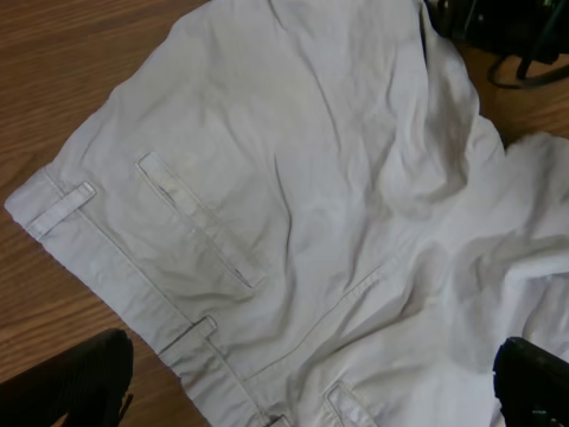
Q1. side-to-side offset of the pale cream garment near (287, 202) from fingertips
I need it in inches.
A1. In the left-right direction, the pale cream garment near (287, 202) is displaced from the claw by 1.0 inches to the left.

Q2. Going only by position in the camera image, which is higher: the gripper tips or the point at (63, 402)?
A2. In the camera image, the gripper tips appear higher than the point at (63, 402).

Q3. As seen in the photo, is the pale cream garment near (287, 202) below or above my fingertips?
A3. In the photo, the pale cream garment near (287, 202) is above the fingertips.

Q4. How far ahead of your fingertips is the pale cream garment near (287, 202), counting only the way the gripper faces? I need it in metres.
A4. The axial distance from the jaws to the pale cream garment near (287, 202) is 0.246 metres.

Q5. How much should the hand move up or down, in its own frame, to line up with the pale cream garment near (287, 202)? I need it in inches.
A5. For the arm to point straight at the pale cream garment near (287, 202), its up/down shift in the gripper's frame is 2.8 inches down.

